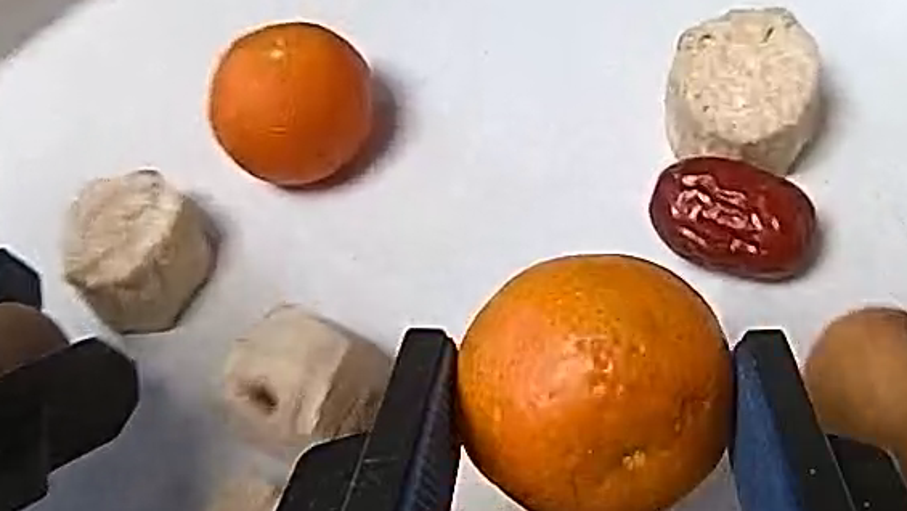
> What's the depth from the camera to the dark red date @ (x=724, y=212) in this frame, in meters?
Approximately 0.163 m.
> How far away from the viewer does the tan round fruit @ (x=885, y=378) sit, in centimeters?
Approximately 13.2 cm.
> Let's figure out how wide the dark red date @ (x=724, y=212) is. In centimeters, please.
Approximately 1.9 cm.
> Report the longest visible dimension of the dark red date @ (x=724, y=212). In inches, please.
Approximately 1.1 in.
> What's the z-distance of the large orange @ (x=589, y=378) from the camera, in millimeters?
Approximately 106 mm.
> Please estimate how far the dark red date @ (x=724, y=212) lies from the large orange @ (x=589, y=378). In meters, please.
Approximately 0.062 m.
